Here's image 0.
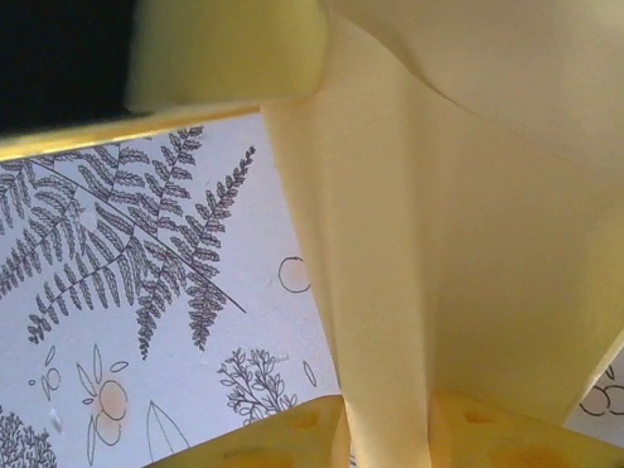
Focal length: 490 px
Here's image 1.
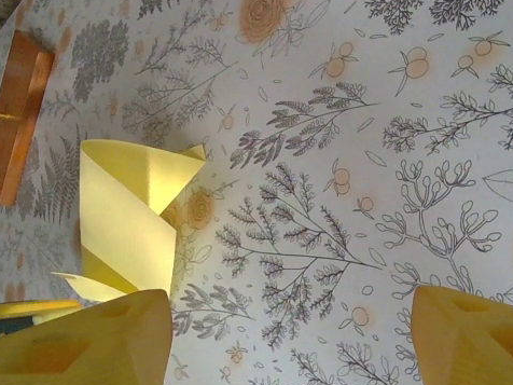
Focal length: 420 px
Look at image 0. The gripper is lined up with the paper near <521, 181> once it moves 0.023 meters to the right and 0.042 meters up.
